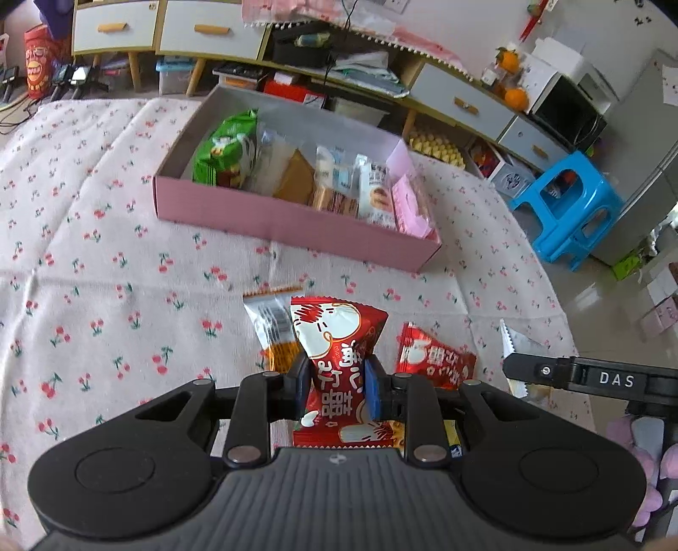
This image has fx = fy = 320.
**Give me the range from the camera to pixel x=392, y=65.**
~99.3 cm

**Determine whether pixel x=477, y=466 is positioned farther from the camera than pixel x=251, y=115. Answer yes or no.**
No

**Camera distance of pixel x=191, y=265?**
~22.0 cm

